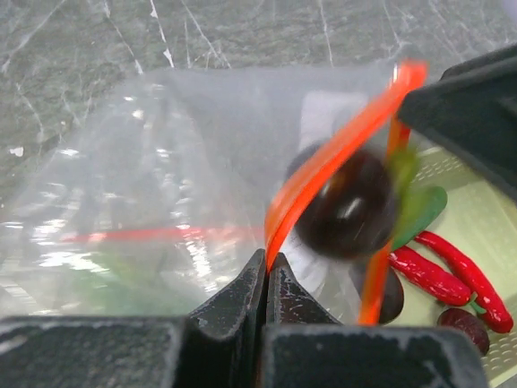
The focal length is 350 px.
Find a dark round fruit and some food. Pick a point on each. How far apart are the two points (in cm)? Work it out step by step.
Dark round fruit: pixel (454, 317), depth ~ 33.9 cm
Food: pixel (496, 315), depth ~ 36.0 cm
Offset across the image ~ 5.5 cm
Depth offset = 36.0 - 33.9 = 2.1 cm
Distance = sqrt(offset across the image**2 + depth offset**2) = sqrt(5.5**2 + 2.1**2) = 5.9 cm
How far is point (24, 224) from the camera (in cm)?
33.3
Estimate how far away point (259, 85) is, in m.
0.453
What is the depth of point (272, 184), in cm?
40.1
